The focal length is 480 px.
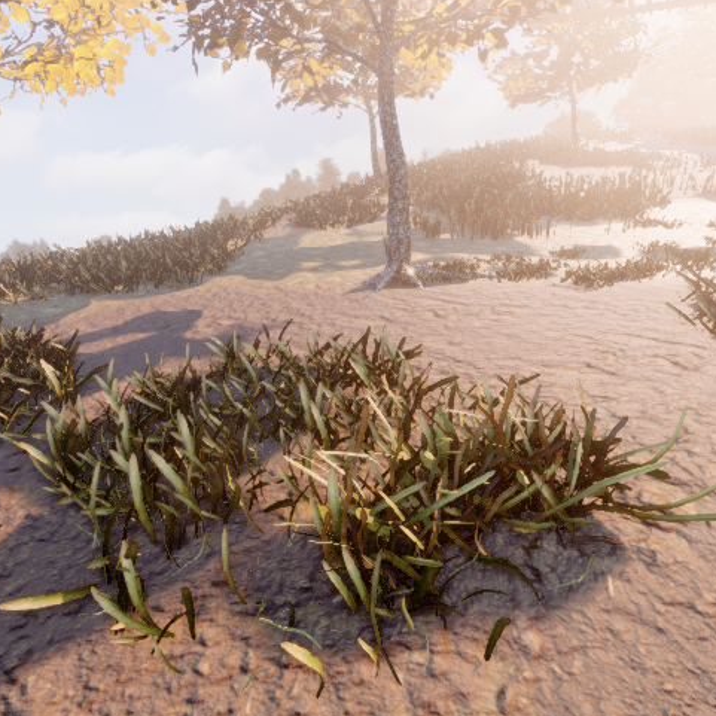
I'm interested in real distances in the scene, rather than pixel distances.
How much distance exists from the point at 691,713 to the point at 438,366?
5.70 metres

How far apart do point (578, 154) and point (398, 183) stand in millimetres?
24729

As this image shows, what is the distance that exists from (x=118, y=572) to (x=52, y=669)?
0.71 m

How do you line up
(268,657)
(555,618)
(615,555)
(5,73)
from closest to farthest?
(268,657) → (555,618) → (615,555) → (5,73)

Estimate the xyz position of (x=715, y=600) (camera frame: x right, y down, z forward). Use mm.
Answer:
(2707, 1834, 3786)

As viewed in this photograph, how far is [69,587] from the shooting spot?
4081mm

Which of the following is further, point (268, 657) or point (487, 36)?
point (487, 36)

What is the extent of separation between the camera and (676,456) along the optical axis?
5376 mm

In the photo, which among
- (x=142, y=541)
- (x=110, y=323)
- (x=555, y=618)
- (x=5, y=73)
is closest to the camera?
(x=555, y=618)

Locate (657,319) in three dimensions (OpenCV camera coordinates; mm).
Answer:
(6139, -823, 10010)

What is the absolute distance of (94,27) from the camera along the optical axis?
2017 centimetres

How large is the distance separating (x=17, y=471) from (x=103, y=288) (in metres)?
12.5

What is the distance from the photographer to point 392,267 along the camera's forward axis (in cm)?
1481

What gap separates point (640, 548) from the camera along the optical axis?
4.21m

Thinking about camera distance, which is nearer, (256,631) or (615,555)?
(256,631)

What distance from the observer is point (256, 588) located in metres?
3.93

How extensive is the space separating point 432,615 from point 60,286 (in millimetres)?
16891

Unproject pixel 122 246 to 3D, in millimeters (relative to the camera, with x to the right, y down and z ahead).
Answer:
(-10791, -5145, 21250)

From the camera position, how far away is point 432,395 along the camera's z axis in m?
6.97

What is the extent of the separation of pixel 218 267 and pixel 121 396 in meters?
12.2

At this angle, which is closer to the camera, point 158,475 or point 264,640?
point 264,640

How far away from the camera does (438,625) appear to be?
11.7 ft

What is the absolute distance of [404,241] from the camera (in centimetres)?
1483
